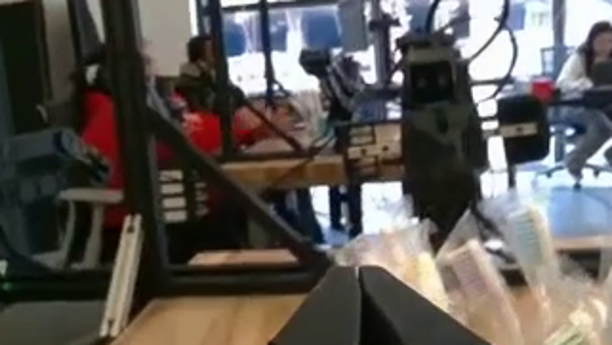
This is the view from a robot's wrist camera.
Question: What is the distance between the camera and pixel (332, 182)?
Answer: 5.7 feet.

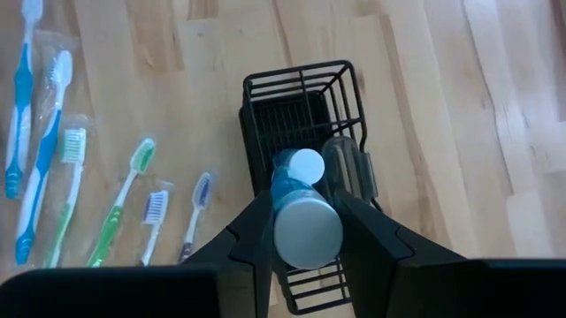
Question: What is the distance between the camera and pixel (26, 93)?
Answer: 0.8 feet.

